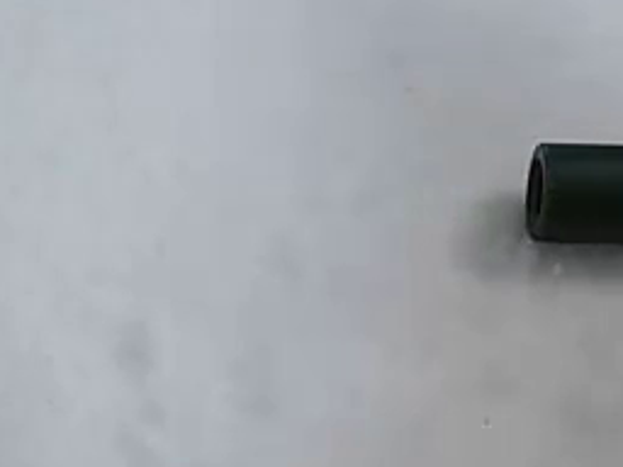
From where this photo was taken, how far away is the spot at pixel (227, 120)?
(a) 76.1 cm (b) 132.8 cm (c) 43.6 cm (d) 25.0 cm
d

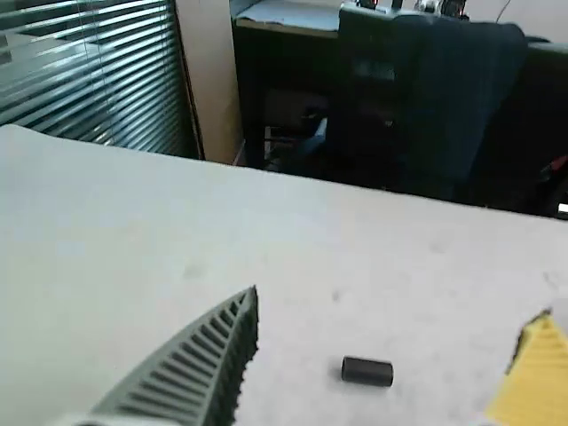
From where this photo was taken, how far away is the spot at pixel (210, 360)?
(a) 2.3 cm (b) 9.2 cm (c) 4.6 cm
b

